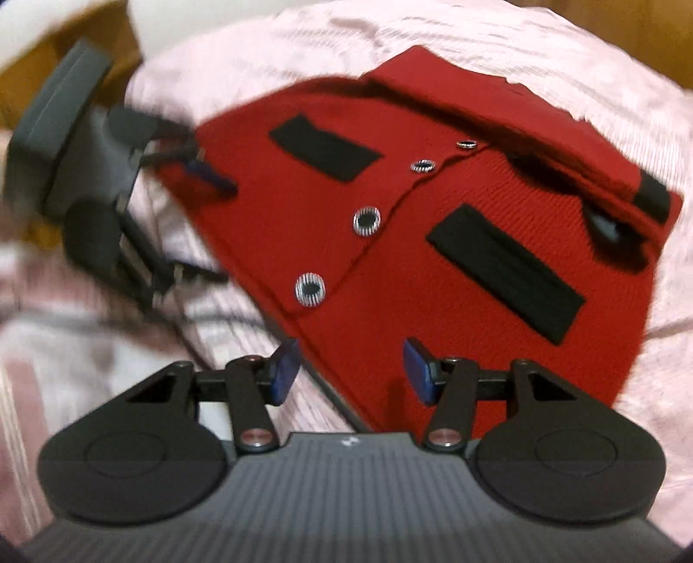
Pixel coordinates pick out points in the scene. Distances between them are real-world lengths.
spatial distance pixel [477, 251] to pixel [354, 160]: 0.132 metres
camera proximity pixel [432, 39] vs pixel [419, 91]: pixel [419, 91]
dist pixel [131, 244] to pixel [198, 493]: 0.194 metres
